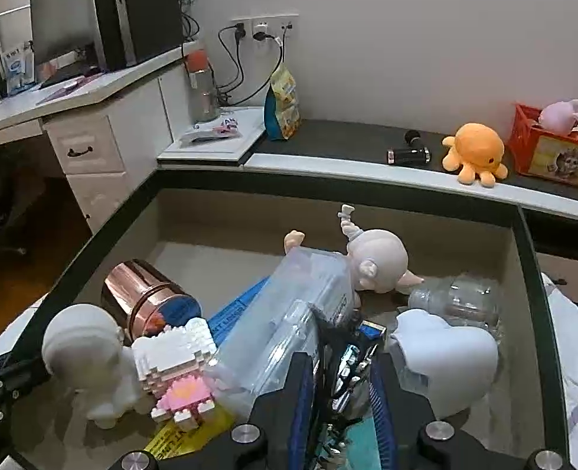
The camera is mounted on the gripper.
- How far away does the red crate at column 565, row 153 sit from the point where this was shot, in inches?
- 32.1 inches
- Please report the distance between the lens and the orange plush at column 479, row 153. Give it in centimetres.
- 84.8 centimetres
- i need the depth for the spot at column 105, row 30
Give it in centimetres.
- 88.6 centimetres
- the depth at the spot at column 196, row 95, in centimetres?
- 119.1 centimetres
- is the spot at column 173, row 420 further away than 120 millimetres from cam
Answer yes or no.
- yes
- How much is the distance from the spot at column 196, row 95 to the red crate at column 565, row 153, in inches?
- 47.3 inches
